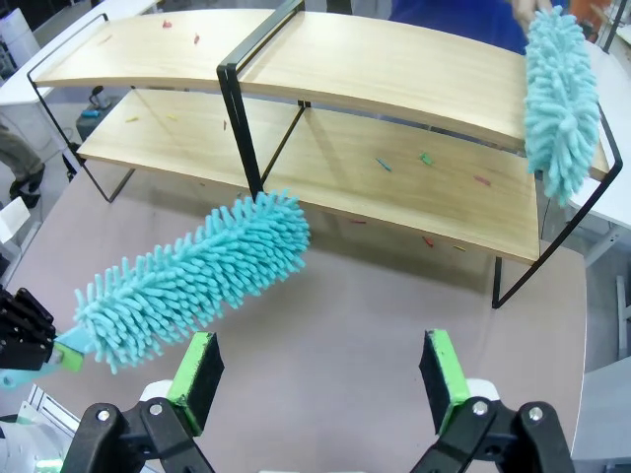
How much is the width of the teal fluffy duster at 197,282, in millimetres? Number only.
91
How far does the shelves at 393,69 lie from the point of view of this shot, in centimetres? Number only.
33.3
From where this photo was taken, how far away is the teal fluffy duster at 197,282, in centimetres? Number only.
34.7
